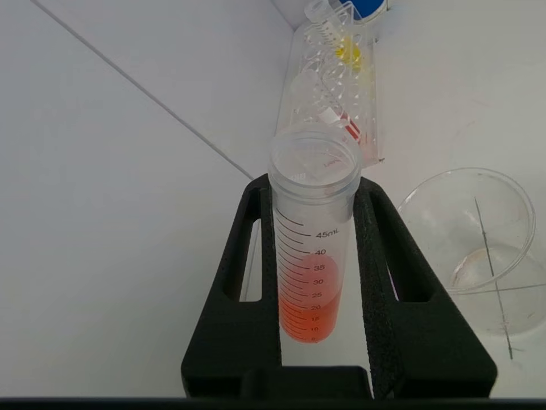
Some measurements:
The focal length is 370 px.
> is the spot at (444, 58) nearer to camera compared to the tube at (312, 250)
No.
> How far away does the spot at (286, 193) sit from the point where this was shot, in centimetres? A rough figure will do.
12 cm.
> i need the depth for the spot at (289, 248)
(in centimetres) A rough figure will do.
13 cm.
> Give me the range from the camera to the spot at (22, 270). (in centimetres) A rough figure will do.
28 cm.
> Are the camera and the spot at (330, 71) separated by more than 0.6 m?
No.
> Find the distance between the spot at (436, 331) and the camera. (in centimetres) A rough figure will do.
7 cm.
